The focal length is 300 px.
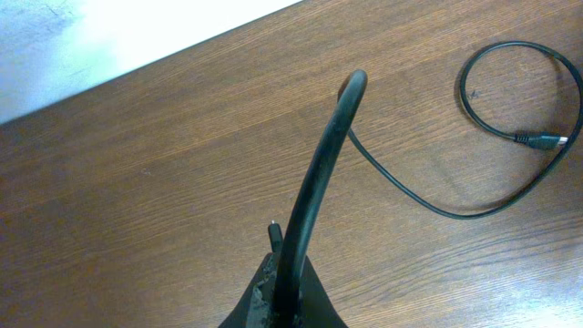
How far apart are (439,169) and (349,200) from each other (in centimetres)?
12.1

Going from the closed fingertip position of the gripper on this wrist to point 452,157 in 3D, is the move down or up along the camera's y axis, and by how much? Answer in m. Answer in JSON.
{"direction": "up", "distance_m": 0.043}

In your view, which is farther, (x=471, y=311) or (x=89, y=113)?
(x=89, y=113)

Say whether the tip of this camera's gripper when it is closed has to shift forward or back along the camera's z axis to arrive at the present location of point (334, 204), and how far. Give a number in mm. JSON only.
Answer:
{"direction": "forward", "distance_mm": 296}

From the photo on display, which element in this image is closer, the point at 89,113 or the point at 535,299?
the point at 535,299

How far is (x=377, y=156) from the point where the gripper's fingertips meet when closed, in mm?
318

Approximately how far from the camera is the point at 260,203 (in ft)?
1.338

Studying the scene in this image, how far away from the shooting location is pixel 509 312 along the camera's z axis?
1.141 ft

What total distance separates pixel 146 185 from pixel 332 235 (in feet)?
0.923

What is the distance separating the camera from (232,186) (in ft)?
1.366

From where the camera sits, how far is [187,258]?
0.417 m

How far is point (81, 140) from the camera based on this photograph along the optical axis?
0.462m

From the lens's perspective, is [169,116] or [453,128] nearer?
[453,128]

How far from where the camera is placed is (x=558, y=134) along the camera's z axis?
350 mm

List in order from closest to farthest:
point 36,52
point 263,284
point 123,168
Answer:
point 263,284 → point 36,52 → point 123,168

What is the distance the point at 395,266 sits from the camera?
373 mm

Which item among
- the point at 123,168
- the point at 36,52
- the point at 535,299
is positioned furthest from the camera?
the point at 123,168

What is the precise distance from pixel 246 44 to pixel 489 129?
1.135ft

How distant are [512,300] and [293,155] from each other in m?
0.318

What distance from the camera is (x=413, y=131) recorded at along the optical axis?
1.261 ft

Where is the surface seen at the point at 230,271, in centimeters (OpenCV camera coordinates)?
(-8.4, 14.7, 40.6)

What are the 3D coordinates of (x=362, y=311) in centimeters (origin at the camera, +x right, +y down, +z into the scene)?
(8.9, 18.7, 37.4)

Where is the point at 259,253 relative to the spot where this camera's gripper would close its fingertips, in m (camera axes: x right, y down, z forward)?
(-0.044, 0.088, 0.306)

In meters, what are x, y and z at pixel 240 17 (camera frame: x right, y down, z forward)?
(-0.073, -0.210, 0.422)

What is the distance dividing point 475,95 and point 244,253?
0.368 m

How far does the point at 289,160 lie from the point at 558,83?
350 millimetres

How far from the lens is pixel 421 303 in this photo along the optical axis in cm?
36.4
